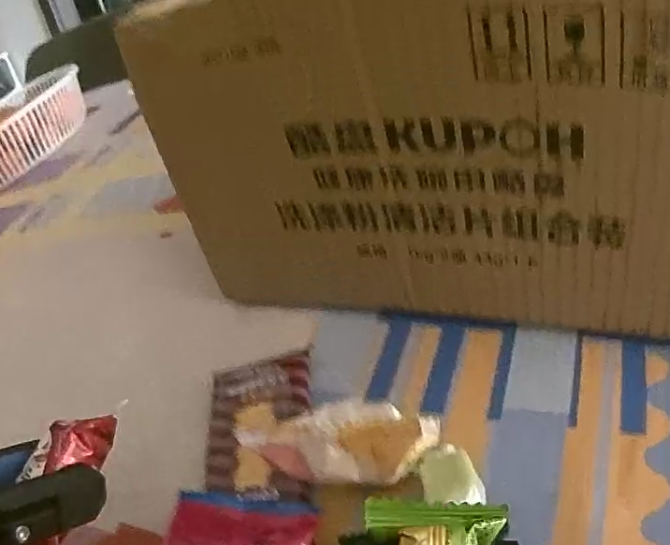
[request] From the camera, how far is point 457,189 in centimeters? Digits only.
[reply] 19.4
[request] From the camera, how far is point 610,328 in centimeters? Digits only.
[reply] 20.7
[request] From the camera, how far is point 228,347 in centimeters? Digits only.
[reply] 26.8
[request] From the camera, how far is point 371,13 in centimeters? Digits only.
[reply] 16.3
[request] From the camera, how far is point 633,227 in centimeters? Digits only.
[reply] 17.3
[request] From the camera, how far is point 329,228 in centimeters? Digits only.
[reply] 22.9
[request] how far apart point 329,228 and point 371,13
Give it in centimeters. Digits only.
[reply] 9.1
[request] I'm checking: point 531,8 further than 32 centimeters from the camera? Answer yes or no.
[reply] No.
